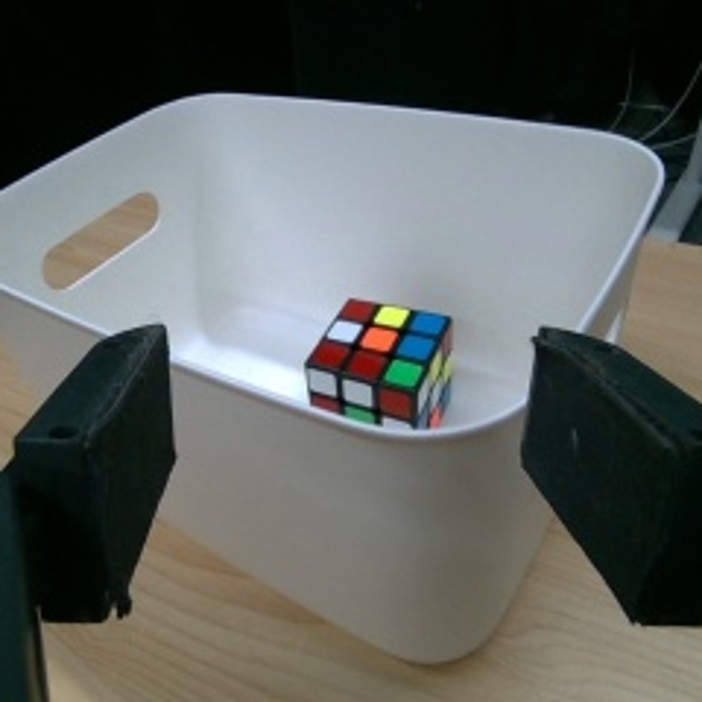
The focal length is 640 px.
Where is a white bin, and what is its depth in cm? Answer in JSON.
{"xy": [460, 214], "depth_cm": 31.2}
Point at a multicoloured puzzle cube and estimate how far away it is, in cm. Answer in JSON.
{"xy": [378, 361], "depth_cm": 29.9}
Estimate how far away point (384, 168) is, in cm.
32.2
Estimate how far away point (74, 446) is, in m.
0.067
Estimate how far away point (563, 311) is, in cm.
30.3
